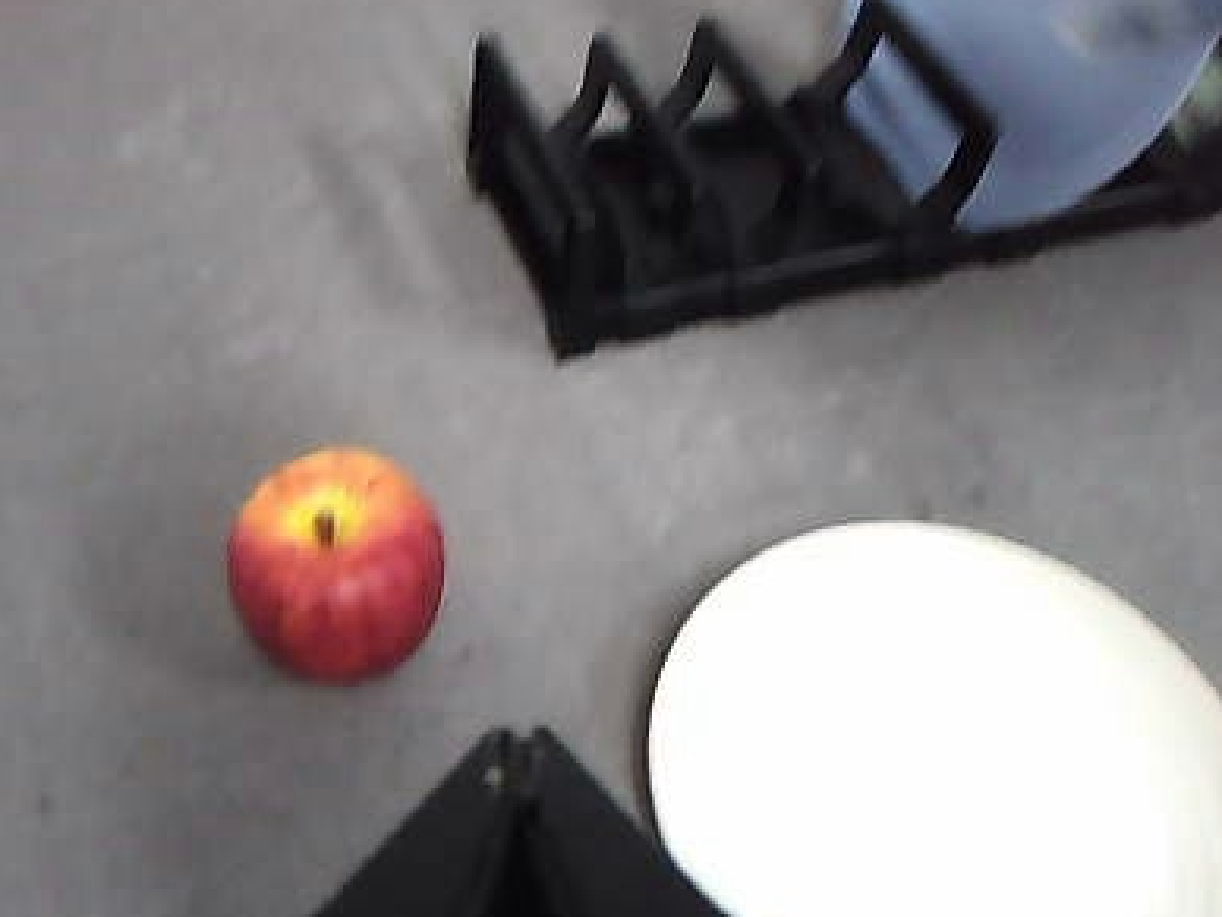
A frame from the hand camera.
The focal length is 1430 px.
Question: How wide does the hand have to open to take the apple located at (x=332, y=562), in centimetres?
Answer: Around 6.9 centimetres across.

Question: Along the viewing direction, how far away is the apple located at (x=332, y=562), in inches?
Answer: Roughly 17.7 inches from the viewpoint.

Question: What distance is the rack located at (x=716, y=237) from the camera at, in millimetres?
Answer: Roughly 605 millimetres from the viewpoint.

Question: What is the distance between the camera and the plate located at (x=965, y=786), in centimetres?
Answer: 48.2 centimetres or so.

